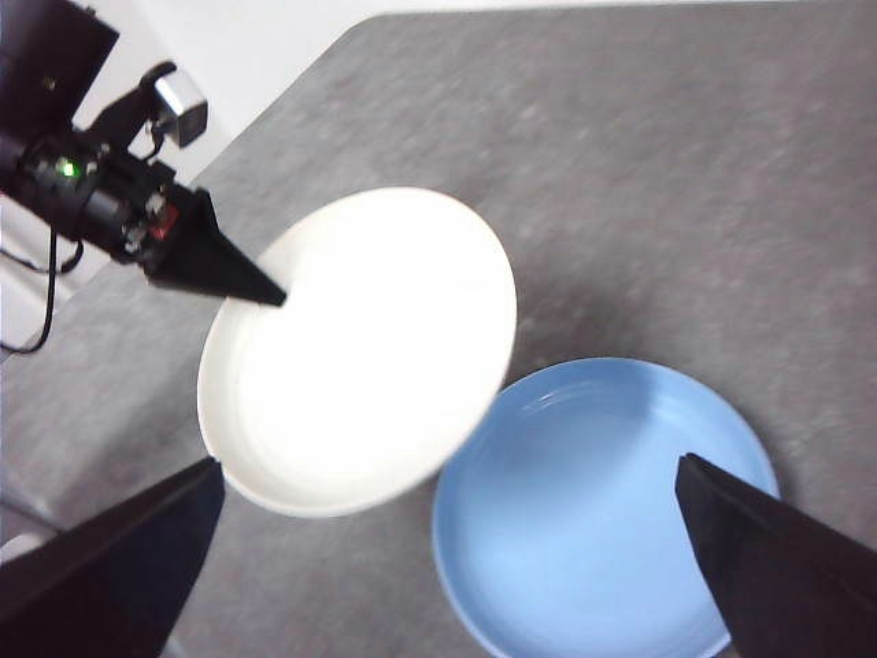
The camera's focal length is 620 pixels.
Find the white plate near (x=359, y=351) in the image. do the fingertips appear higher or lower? lower
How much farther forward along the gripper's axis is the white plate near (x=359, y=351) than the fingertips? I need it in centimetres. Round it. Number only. 23
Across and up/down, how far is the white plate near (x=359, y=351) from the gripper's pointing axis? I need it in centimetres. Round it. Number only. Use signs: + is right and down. [-5, 7]
